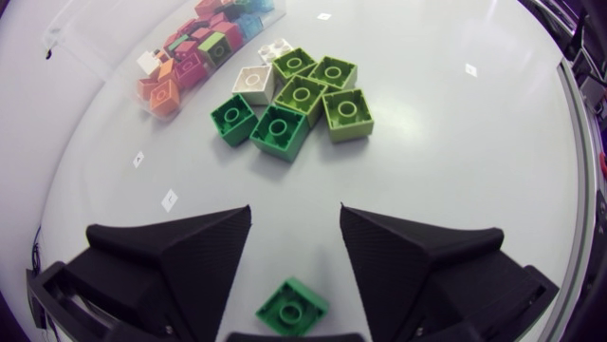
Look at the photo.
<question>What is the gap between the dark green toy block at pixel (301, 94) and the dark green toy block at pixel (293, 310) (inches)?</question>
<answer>4 in</answer>
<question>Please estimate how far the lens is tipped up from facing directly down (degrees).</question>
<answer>22°</answer>
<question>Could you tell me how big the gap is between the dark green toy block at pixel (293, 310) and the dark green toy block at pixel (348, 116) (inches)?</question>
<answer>4 in</answer>
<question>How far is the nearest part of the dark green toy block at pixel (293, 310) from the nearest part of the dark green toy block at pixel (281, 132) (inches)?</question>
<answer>3 in</answer>
